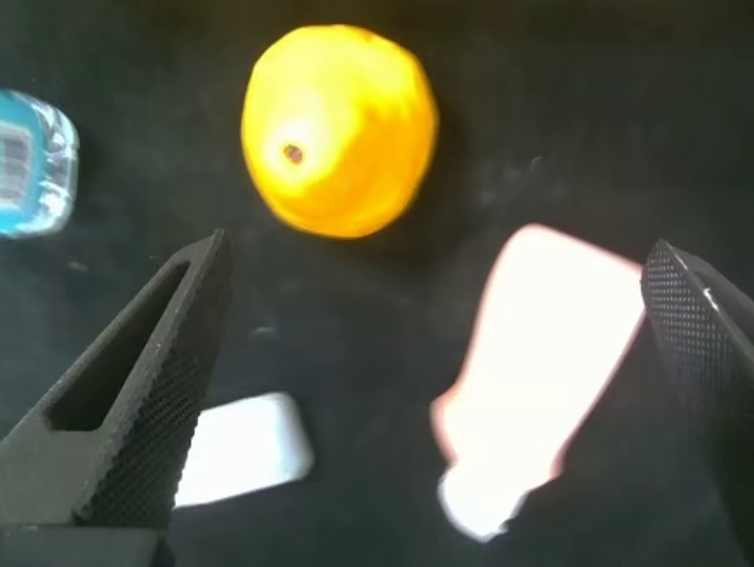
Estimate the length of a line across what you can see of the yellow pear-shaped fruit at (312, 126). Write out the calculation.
Real span ≈ 6.4 cm
Edges: (244, 115), (432, 146)
Span in the image = sqrt((432 - 244)^2 + (146 - 115)^2) = 191 px
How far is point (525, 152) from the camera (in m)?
0.219
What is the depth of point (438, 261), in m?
0.227
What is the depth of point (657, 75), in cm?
21.1
